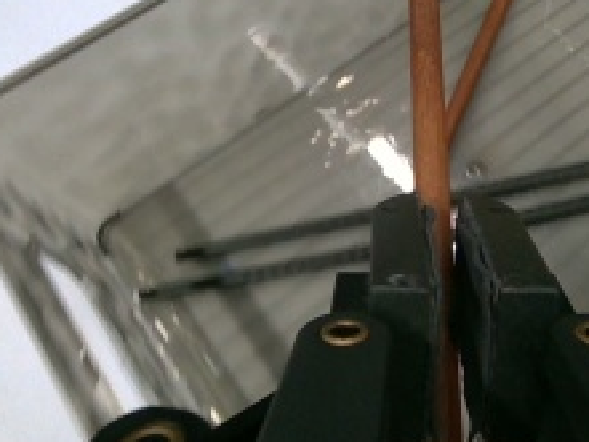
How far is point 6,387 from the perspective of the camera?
0.715 feet

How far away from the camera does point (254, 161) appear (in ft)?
0.763

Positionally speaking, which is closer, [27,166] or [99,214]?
[27,166]

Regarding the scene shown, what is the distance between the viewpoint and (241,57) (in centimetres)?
21.1

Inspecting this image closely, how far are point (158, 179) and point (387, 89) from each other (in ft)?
0.320

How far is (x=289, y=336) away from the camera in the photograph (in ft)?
0.663

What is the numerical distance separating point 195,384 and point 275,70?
4.63 inches

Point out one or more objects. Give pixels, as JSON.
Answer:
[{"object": "brown wooden chopstick", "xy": [425, 38]}]

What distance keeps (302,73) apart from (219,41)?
44 millimetres

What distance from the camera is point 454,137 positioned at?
0.218 meters

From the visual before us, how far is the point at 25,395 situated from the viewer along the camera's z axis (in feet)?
0.706

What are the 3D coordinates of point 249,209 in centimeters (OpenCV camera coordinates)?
(-1.6, -0.5, 22.5)

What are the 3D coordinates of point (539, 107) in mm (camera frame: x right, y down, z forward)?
(96, -44, 215)

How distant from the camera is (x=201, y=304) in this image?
213mm

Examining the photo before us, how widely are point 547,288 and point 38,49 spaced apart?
0.276 m

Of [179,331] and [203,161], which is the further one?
[203,161]

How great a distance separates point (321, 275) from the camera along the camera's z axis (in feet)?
0.679

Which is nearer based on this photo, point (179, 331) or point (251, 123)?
point (179, 331)
